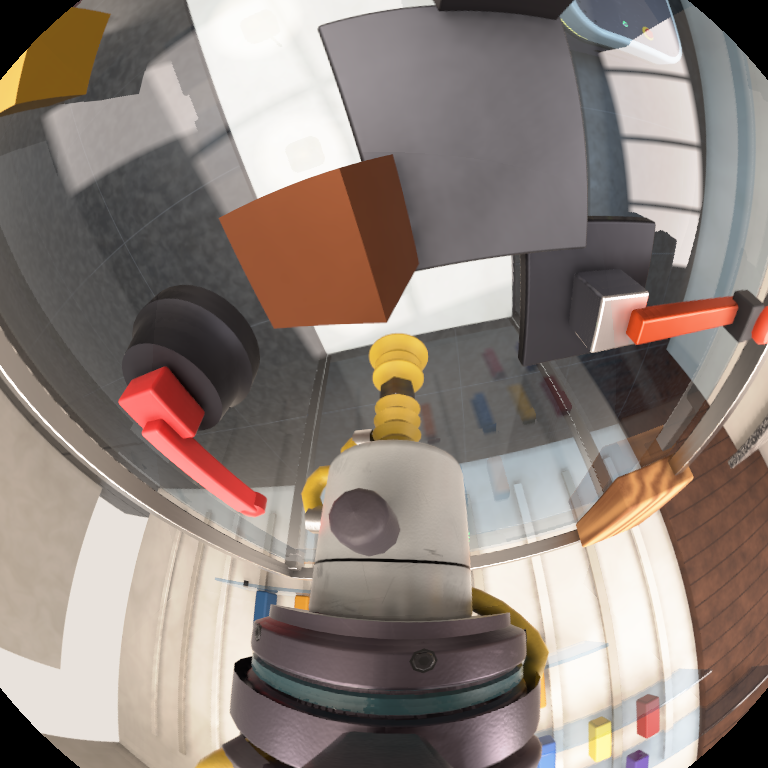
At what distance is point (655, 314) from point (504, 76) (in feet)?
0.416

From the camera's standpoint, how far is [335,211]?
67mm

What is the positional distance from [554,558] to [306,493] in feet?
6.063

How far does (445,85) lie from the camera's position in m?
0.067

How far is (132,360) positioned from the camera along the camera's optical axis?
11.6 centimetres

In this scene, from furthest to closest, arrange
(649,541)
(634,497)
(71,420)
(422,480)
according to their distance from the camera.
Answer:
(649,541) → (634,497) → (71,420) → (422,480)

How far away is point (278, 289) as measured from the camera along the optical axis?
93mm

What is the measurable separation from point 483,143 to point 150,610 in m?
3.178

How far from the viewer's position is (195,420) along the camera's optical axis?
130 millimetres

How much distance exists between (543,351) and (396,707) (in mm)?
179

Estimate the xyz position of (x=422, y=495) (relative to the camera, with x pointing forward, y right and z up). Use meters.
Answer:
(0.062, 0.009, -0.025)

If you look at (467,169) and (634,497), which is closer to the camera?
(467,169)

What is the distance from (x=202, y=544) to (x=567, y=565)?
260.4 cm

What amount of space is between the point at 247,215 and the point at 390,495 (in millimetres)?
88

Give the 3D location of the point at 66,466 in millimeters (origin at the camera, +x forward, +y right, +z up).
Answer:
(2223, -4349, -1130)

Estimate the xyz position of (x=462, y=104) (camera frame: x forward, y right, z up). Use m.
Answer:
(0.073, 0.030, 0.105)

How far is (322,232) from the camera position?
0.239 feet

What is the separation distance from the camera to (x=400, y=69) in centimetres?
6.3

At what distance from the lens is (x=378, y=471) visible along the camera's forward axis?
66 mm

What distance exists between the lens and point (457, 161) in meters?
0.090

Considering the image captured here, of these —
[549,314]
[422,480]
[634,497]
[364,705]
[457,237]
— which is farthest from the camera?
[634,497]

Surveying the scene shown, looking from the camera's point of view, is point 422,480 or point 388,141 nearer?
point 422,480

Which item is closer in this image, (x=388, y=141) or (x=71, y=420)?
(x=388, y=141)
